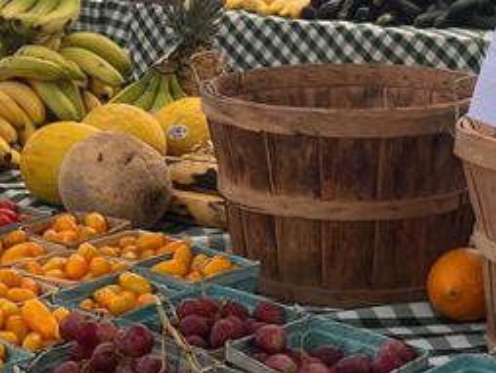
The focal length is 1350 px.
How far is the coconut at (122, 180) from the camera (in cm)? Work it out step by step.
Edges: (57, 180), (172, 180)
Physical size ≈ 28.3 cm
Size in the image = 172 − 57 = 115 px
Distance = focal length × physical size ÷ size in the image = 1350 × 28.3 ÷ 115 = 332.2 cm
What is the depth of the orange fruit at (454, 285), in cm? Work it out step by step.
Edges: (455, 248), (455, 323)
Physical size ≈ 14.7 cm
Size in the image = 323 − 248 = 75 px
Distance = focal length × physical size ÷ size in the image = 1350 × 14.7 ÷ 75 = 264.6 cm
